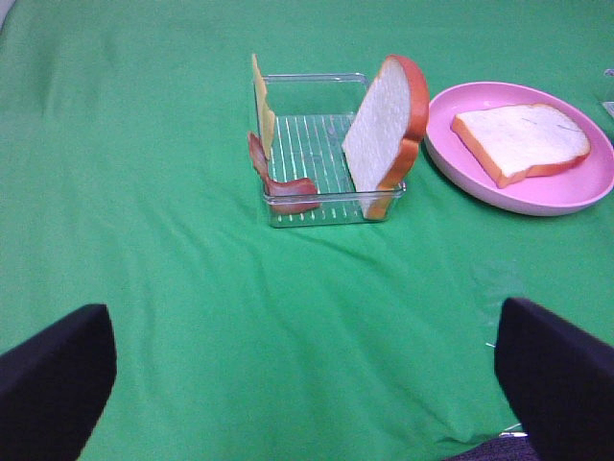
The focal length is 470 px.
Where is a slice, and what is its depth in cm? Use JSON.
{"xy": [519, 141], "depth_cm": 52.3}
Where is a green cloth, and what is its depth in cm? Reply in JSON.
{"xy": [327, 341], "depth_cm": 38.9}
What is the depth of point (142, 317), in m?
0.391
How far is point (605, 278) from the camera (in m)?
0.450
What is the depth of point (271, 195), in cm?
43.1
